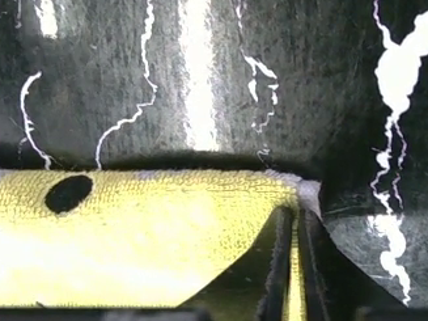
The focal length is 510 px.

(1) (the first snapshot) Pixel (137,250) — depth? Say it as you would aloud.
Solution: one hundred sixty-nine millimetres
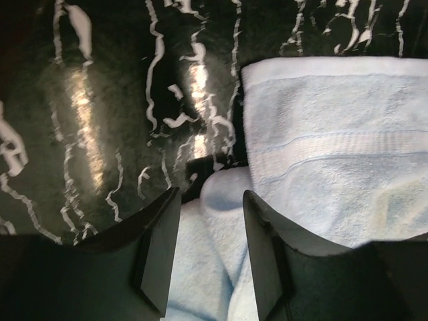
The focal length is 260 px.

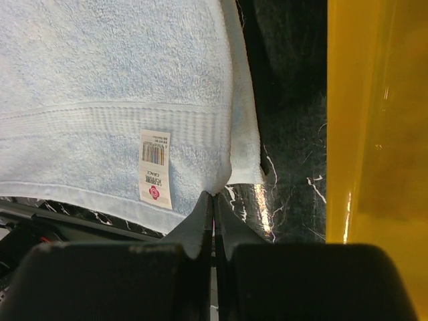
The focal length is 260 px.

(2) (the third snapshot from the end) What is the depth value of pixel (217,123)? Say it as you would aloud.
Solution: one hundred forty-eight millimetres
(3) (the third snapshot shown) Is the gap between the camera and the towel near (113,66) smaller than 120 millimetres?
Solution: no
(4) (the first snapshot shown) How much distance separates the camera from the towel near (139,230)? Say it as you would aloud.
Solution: one hundred sixty-six millimetres
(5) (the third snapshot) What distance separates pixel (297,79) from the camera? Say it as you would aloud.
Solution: one hundred forty-two millimetres
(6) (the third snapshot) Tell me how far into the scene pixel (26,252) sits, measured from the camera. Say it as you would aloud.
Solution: four hundred ninety-three millimetres
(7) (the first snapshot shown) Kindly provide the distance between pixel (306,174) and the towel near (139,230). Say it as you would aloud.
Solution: fifty-six millimetres
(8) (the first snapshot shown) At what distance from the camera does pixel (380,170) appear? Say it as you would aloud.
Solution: one hundred thirty-seven millimetres
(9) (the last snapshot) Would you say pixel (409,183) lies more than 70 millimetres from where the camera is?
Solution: yes
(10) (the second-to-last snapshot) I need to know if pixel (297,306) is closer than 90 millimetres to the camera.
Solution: yes
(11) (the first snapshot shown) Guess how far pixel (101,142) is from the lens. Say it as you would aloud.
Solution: one hundred sixty-four millimetres
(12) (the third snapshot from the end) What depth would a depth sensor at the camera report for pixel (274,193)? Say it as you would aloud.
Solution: one hundred forty-five millimetres
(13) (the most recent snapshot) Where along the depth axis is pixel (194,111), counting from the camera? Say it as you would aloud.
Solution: one hundred fifty-nine millimetres
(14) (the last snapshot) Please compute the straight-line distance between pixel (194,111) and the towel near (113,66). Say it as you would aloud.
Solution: sixty-five millimetres
